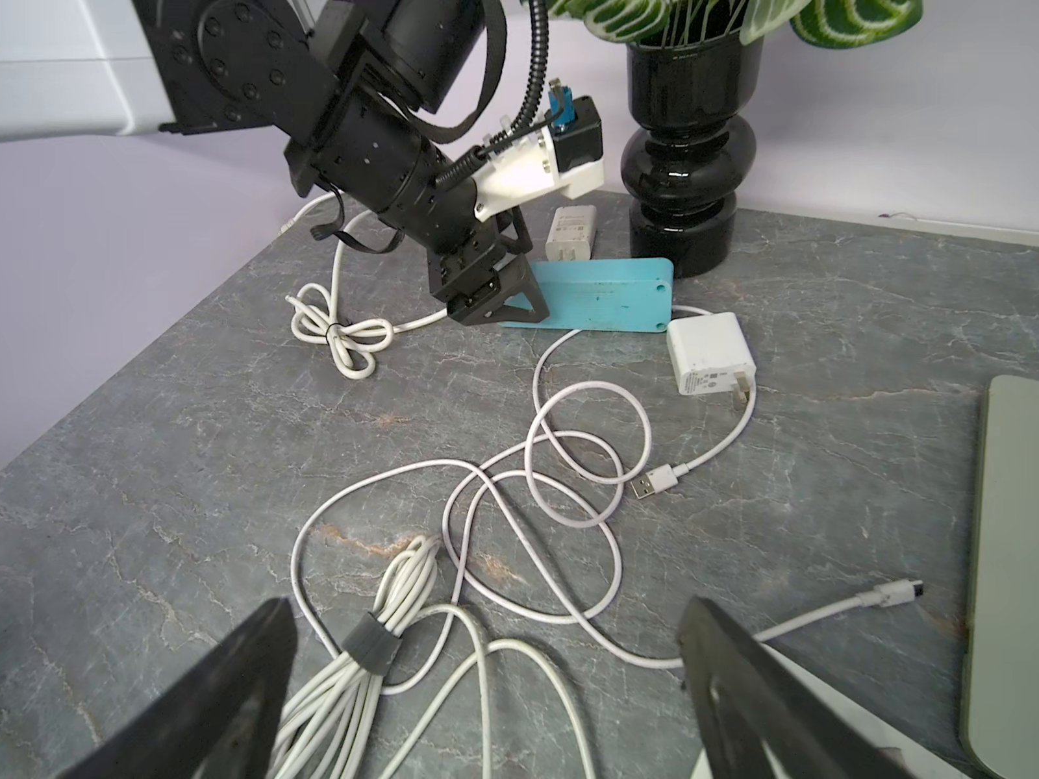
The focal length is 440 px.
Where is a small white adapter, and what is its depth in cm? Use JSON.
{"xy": [711, 358], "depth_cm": 30.9}
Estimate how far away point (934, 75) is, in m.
0.323
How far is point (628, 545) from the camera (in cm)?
27.9
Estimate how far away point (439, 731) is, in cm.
24.8
